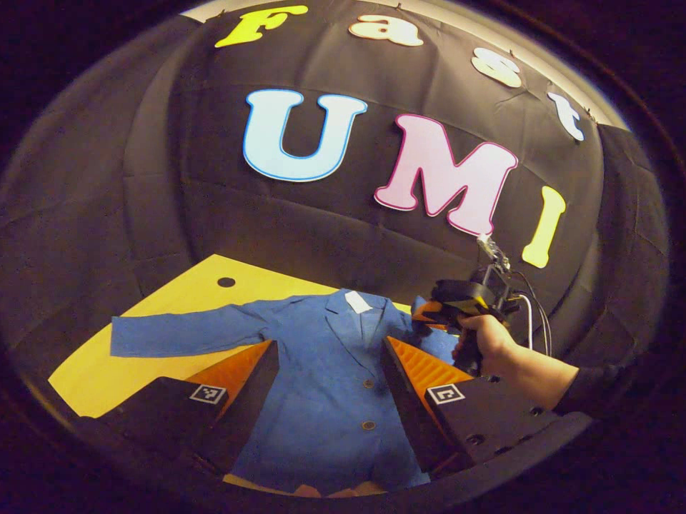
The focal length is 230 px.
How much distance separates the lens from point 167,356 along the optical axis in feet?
0.969

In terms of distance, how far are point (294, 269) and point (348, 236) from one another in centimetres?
20.8

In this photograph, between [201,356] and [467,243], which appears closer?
[201,356]

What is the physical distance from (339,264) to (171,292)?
492mm

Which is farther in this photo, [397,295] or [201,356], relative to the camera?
[397,295]

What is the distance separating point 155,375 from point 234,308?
26.9 centimetres

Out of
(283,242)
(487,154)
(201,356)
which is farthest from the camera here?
(283,242)

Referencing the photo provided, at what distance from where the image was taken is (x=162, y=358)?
0.288 meters

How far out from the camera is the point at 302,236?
0.648 metres

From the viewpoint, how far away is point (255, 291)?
585 mm

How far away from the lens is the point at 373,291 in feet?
2.385

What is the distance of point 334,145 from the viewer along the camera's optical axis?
1.667 feet

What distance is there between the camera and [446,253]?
599 millimetres

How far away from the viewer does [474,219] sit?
53.2 centimetres

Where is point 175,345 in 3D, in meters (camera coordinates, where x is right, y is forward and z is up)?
(-0.325, 0.327, -0.198)

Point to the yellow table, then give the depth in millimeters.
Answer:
[186,289], 493 millimeters

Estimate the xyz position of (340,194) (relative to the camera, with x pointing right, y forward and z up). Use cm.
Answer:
(-0.5, 58.1, 18.7)

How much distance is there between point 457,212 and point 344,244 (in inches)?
13.23

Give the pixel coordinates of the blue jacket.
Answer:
[329,400]
